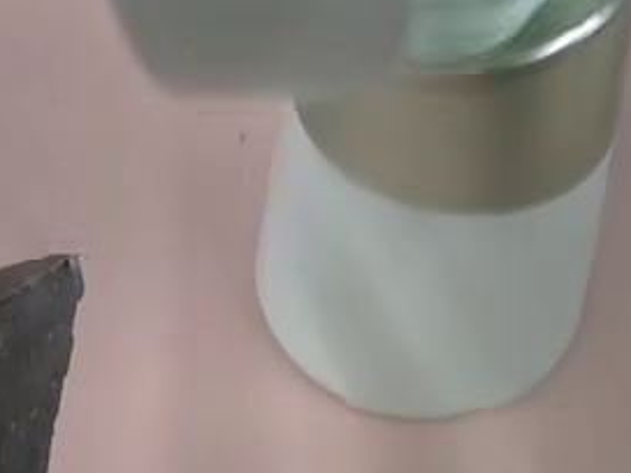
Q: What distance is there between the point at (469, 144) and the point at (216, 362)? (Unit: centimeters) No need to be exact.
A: 8 centimeters
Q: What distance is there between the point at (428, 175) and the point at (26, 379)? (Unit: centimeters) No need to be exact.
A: 9 centimeters
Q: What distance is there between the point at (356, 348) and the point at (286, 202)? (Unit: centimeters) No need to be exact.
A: 3 centimeters
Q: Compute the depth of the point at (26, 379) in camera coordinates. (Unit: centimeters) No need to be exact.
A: I'd estimate 8 centimeters.
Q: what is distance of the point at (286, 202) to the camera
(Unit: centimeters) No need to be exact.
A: Approximately 19 centimeters.
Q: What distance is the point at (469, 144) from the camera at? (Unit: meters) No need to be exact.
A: It's about 0.15 meters away.
